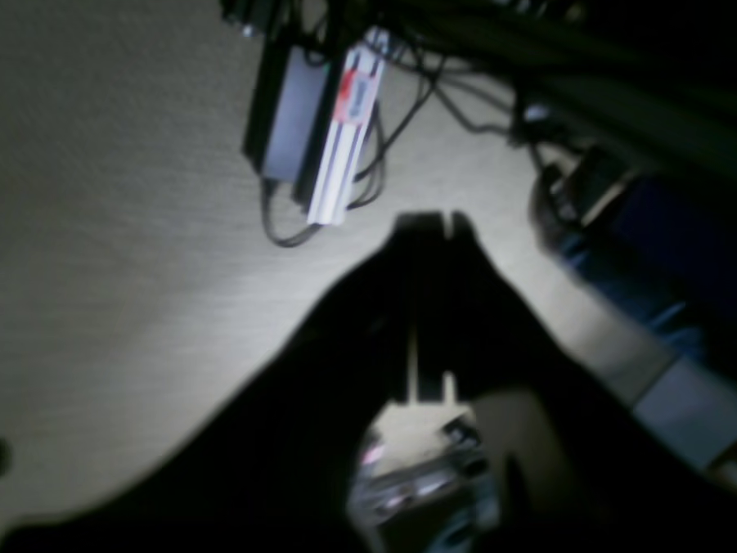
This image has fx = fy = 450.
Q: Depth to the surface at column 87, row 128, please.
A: 63 cm
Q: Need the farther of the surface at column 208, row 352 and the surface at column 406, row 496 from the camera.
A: the surface at column 406, row 496
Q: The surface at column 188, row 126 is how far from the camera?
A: 67 cm
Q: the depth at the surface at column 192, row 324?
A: 88 cm
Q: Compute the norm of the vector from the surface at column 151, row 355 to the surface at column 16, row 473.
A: 36 cm
